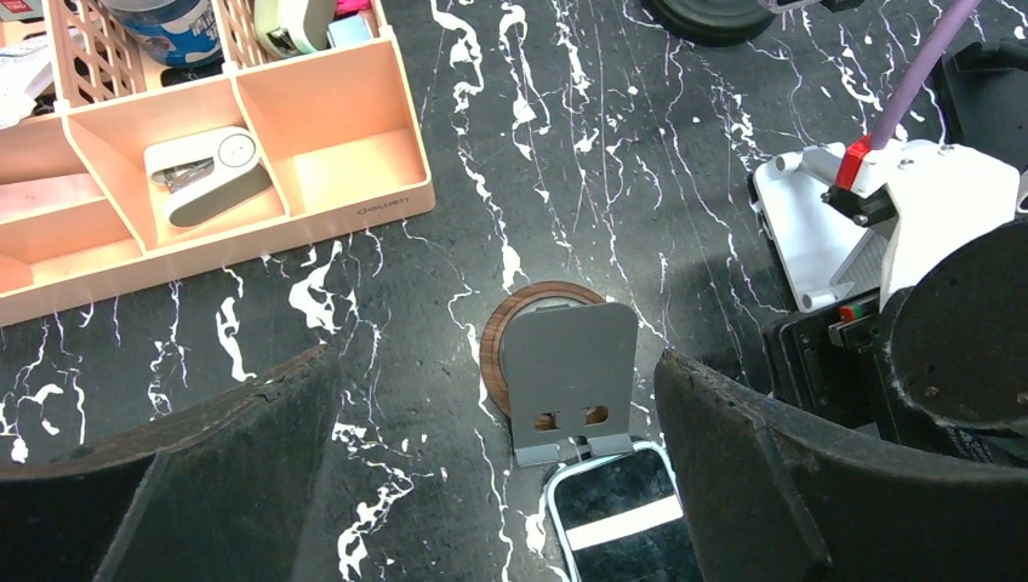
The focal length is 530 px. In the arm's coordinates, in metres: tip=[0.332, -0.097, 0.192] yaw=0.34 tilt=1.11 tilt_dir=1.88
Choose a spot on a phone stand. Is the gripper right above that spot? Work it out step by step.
Phone stand: pixel (565, 344)
Going straight down, the gripper lands at: (480, 390)
Error right in the image ≈ 0.041 m
Error up in the image ≈ 0.019 m
Image right, in the arm's axes = (cos(yaw), sin(yaw)) = (cos(0.34), sin(0.34)) = (0.943, 0.333)
Image up, in the arm's axes = (-sin(yaw), cos(yaw)) = (-0.333, 0.943)
Move = error right × image right + error up × image up = 0.041 × (0.943, 0.333) + 0.019 × (-0.333, 0.943) = (0.032, 0.032) m
Target = tip + move = (0.332, -0.097) + (0.032, 0.032) = (0.364, -0.065) m
Distance to move = √(0.032² + 0.032²) = 0.045 m
Lined up (within 0.02 m)? 0.045 ≥ 0.02, so no
